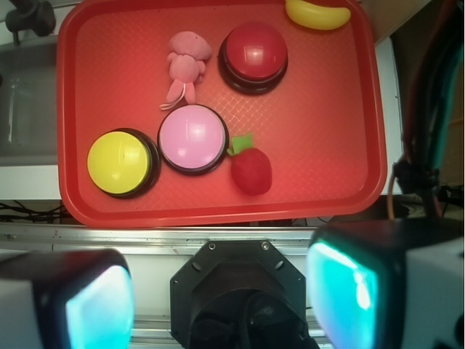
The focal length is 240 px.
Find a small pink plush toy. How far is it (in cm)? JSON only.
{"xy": [185, 66], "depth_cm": 26.4}
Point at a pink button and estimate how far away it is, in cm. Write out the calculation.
Pixel: (192, 136)
Endpoints: (168, 163), (217, 114)
Size in the image = √((217 - 168)² + (163 - 114)²) = 69 px
Real size ≈ 7.8 cm
Depth = focal length · real size / size in the image = 240 · 7.8 / 69 = 27.1 cm
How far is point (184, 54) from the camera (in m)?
0.269
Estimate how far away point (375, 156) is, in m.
0.296
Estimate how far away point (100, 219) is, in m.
0.284
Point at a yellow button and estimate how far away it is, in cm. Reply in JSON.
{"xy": [120, 161], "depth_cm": 26.3}
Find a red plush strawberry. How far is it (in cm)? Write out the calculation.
Pixel: (251, 171)
Endpoints: (243, 137), (257, 195)
Size in the image = √((257 - 243)² + (195 - 137)²) = 60 px
Real size ≈ 6.8 cm
Depth = focal length · real size / size in the image = 240 · 6.8 / 60 = 27.2 cm
